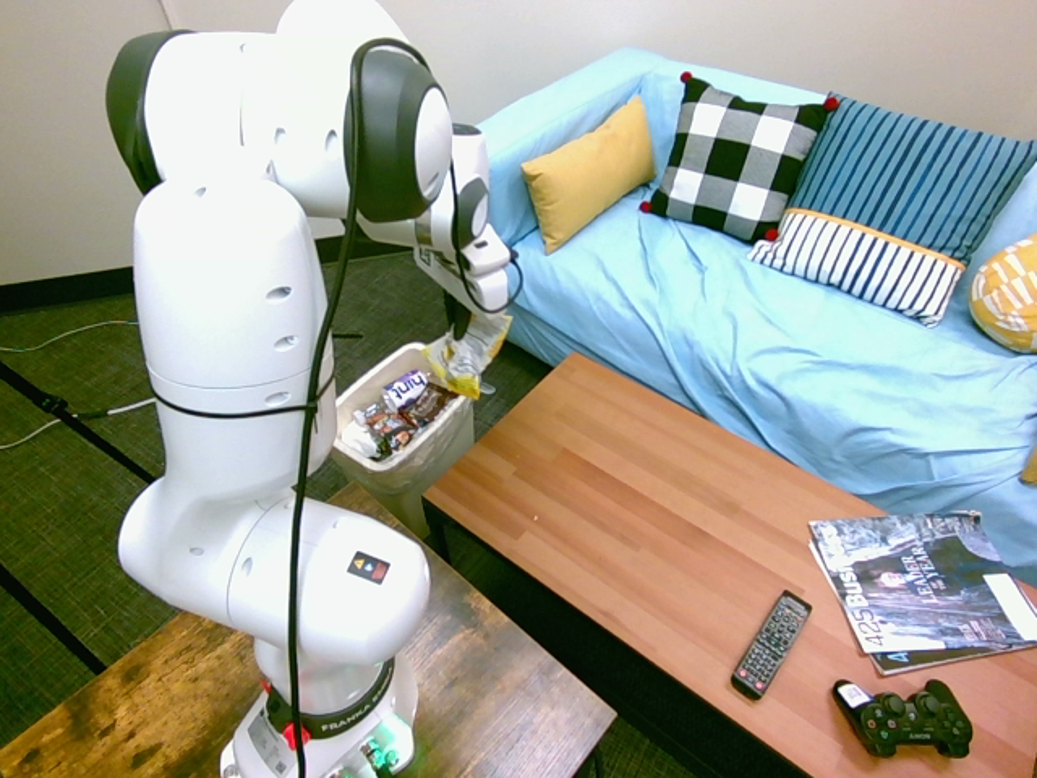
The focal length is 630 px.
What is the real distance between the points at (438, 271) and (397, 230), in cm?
20.1
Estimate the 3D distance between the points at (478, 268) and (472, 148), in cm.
15.6
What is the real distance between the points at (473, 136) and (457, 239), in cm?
13.9
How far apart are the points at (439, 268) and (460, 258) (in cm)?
10.1
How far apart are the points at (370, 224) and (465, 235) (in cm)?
12.0
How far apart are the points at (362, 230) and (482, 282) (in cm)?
18.0
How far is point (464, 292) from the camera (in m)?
0.946
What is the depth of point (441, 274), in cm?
98.0
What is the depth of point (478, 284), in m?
0.890
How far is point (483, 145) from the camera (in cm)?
82.8
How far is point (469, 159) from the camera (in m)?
0.799
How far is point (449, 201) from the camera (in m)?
0.762
